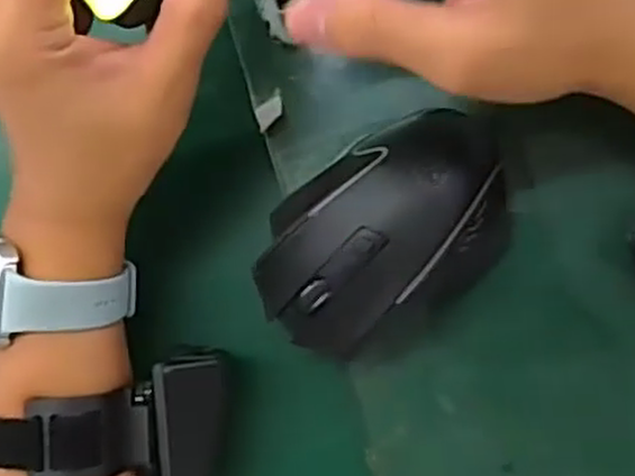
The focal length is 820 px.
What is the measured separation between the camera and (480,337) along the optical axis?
364 millimetres

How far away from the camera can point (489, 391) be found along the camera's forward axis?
0.364m

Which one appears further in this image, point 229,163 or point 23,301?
point 229,163

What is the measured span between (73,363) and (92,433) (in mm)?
30

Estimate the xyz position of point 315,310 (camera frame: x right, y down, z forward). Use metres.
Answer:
(-0.001, 0.030, 0.341)

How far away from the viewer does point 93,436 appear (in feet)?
1.094

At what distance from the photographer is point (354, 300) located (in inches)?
13.19

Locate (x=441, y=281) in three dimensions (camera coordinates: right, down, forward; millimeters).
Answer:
(55, 19, 365)

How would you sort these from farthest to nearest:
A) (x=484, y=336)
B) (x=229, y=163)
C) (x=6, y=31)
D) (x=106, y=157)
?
(x=229, y=163) > (x=484, y=336) > (x=106, y=157) > (x=6, y=31)

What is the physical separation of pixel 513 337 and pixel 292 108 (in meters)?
0.142

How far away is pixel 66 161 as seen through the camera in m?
0.302

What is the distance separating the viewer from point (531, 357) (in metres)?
0.360

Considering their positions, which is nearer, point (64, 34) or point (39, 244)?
point (64, 34)

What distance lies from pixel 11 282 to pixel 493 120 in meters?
0.208

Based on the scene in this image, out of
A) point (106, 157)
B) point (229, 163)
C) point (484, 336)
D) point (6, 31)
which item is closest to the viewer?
point (6, 31)

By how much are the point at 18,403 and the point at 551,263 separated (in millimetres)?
228

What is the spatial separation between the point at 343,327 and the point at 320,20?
0.129m

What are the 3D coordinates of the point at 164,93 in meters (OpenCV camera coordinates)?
(-0.056, -0.053, 0.303)

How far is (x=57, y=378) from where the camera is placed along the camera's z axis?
33.1cm

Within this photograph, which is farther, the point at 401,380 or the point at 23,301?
the point at 401,380

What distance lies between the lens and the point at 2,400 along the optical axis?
0.327m

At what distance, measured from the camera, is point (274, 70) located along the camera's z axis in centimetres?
37.4

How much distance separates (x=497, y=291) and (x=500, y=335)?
0.064ft
